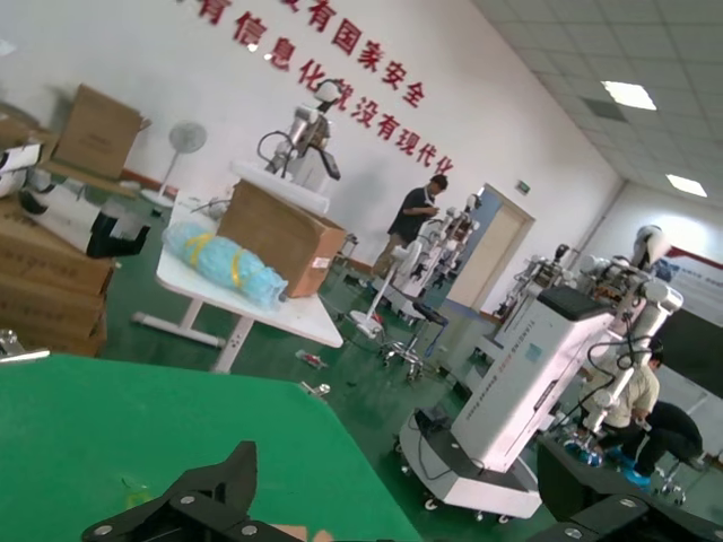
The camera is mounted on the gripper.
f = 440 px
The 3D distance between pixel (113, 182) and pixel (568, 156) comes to 6.4 m.
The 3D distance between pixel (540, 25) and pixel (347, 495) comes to 5.7 m.
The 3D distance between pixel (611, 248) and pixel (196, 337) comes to 7.4 m.
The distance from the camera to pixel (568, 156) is 7.0 m.
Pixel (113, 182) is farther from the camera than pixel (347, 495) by 3.5 m.
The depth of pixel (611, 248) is 7.6 m.
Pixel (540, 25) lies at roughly 5.0 m from the camera.
